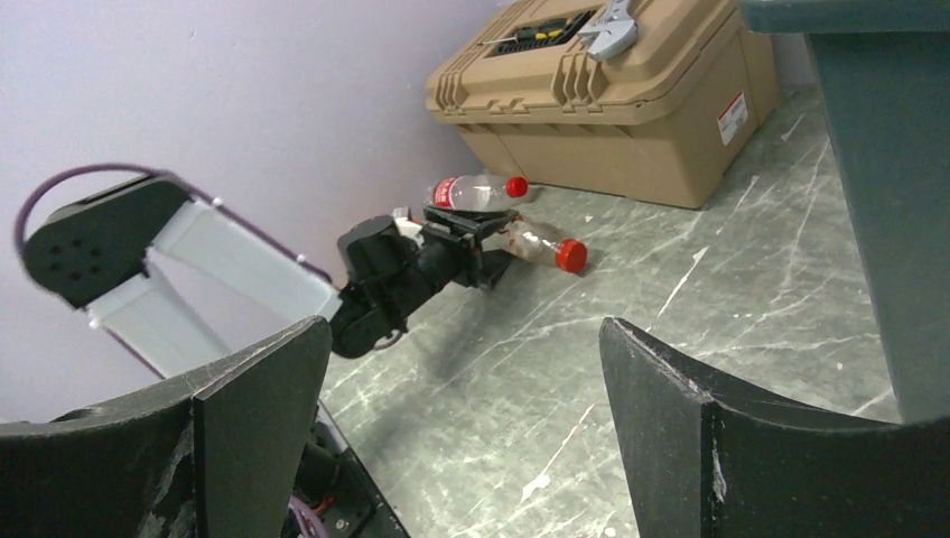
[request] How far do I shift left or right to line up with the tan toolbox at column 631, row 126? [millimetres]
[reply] right by 159 millimetres
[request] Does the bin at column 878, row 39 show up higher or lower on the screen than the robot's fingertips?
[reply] higher
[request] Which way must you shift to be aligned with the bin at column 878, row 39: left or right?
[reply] right
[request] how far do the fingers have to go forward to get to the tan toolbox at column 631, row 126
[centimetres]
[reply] roughly 36.1 centimetres
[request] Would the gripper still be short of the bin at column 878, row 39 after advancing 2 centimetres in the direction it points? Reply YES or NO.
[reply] YES
